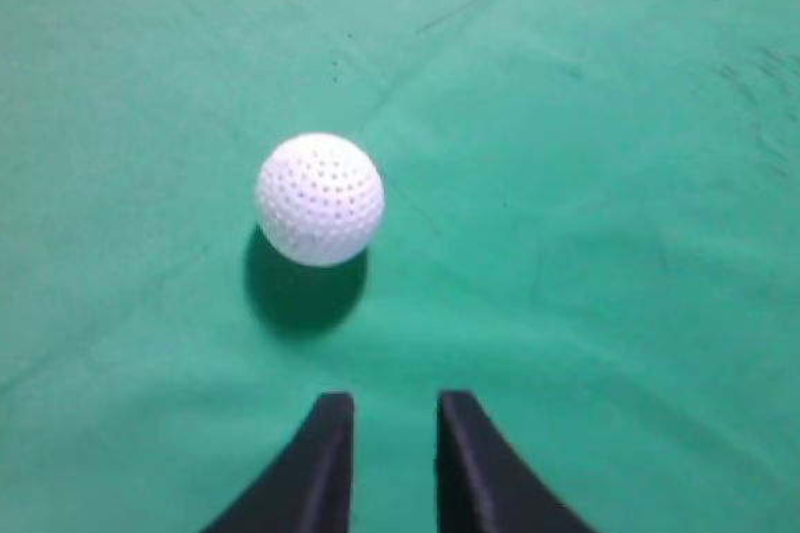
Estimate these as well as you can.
Q1. Robot, how far are your fingertips from the ball at 320,199? Answer in mm.
A1. 92

